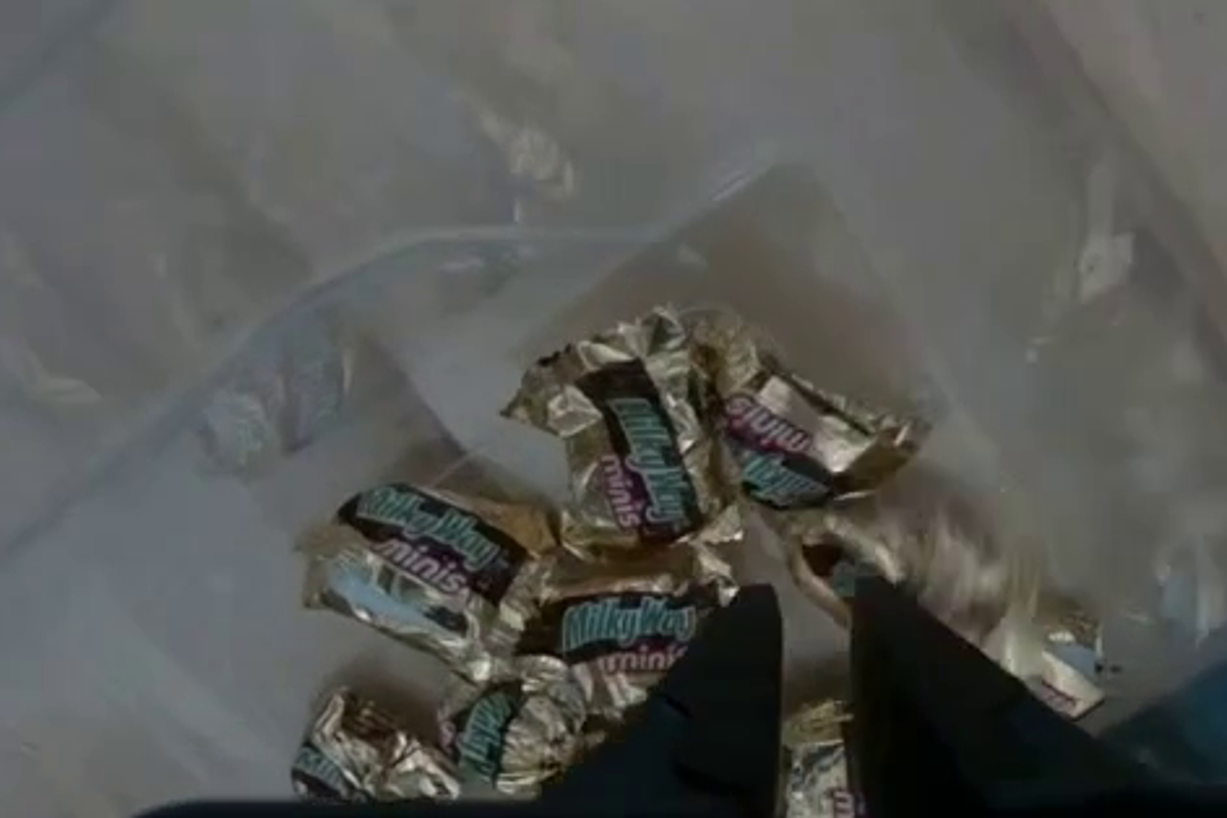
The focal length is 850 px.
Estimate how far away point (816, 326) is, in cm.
17.1
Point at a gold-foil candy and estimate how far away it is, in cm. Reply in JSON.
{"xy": [363, 761], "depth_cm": 18.7}
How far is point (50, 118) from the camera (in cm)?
16.5
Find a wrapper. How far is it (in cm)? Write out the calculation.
Location: (613, 394)
Endpoints: (585, 342), (661, 544)
Apparent span = √((661 − 585)² + (544 − 342)²) = 216 px
Physical span ≈ 4.3 cm
Depth = focal length × physical span / apparent span = 850 × 4.3 / 216 = 16.9 cm
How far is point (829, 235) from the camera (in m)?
0.166
